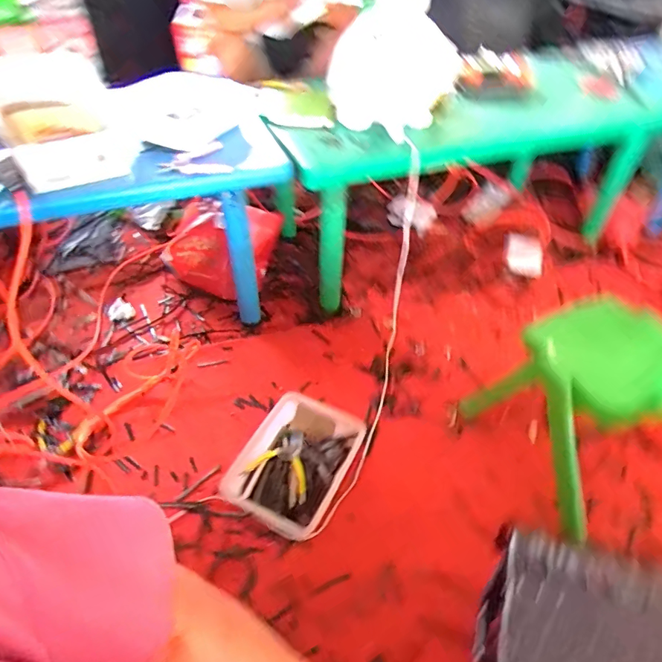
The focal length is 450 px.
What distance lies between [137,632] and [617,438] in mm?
1126

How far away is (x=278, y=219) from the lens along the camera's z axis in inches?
57.84

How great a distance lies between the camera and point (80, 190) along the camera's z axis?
2.902ft

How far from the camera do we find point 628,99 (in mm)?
1443

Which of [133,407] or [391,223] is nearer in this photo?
[133,407]

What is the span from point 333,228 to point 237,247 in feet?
0.87

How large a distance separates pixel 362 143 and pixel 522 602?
3.235 ft

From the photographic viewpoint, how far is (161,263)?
1524 mm

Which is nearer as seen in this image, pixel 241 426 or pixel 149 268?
pixel 241 426

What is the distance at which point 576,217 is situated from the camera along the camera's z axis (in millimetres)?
2099

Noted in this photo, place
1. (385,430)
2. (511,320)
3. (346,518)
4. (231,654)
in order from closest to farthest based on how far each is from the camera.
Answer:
(231,654) < (346,518) < (385,430) < (511,320)

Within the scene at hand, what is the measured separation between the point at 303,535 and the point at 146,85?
1181 mm

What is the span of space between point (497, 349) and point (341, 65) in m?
0.91

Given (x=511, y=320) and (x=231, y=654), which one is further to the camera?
(x=511, y=320)

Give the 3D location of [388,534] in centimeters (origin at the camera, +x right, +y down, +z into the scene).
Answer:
(11.9, 42.0, 93.6)

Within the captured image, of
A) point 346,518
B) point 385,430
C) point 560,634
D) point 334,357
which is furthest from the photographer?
point 334,357

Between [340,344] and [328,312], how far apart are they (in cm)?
12.8

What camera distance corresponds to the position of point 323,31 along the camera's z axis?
171.7 cm

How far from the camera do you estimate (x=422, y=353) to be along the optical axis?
4.219 feet

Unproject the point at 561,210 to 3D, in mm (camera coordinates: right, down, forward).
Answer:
(1070, -558, 2108)

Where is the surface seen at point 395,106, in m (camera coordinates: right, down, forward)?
(0.174, -0.608, 1.230)

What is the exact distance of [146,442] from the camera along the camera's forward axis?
1052 mm

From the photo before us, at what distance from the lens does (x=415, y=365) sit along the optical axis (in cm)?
123.0
